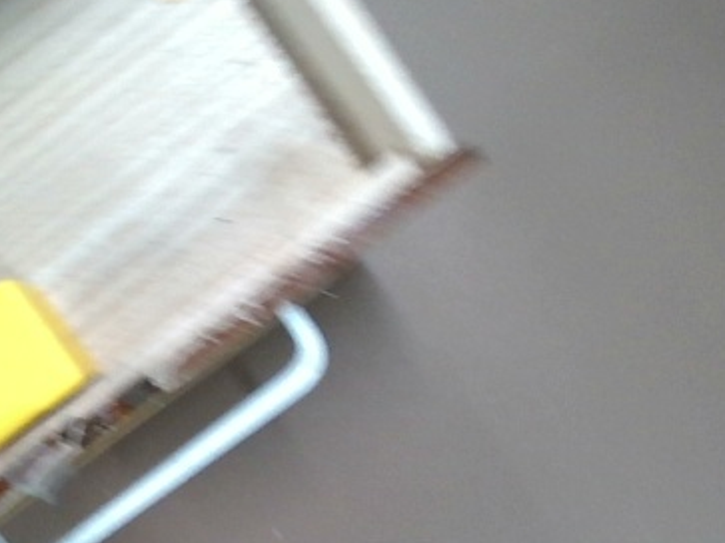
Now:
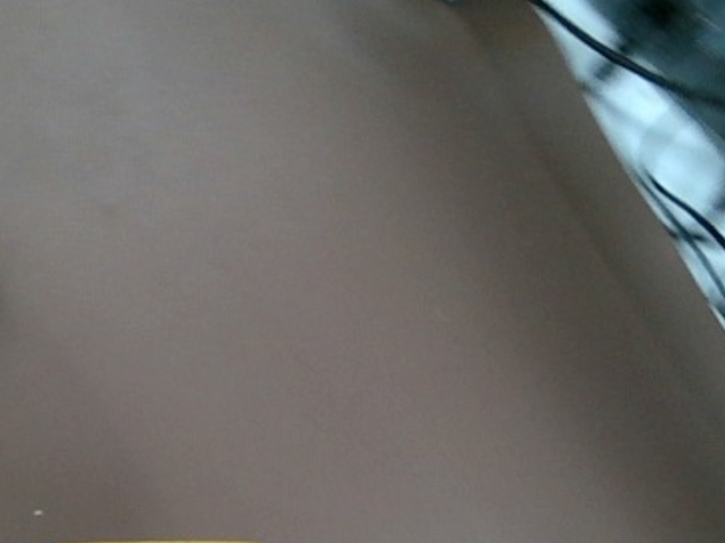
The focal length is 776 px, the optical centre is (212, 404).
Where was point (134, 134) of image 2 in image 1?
[569, 178]
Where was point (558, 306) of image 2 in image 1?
out of view
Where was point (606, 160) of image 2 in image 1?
out of view
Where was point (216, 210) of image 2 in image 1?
[659, 263]
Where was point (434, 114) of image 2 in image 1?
out of view
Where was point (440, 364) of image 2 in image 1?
out of view
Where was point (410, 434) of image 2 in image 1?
out of view
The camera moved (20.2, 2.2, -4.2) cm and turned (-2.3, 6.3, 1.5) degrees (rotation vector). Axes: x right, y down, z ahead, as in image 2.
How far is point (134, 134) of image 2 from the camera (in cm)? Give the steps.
In image 1: (569, 178)
Lens distortion: small
Without the rotation = (569, 178) rotated by (2.3, -6.3, -1.5) degrees = (468, 146)
Shift in x = 468 - 134 = 334 px
Pixels from centre = 468 - 212 = 256 px
Depth = (focal length · move right - pixels from centre · move ahead) / shift = (776 · 20.2 - 256 · (-4.2)) / 334 = (15675.2 - (-1075.2)) / 334 = 16750.4 / 334 = 50.2 cm
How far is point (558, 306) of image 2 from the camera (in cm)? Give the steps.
In image 1: out of view, so can't triangulate
Estimated depth ≈ 52.6 cm
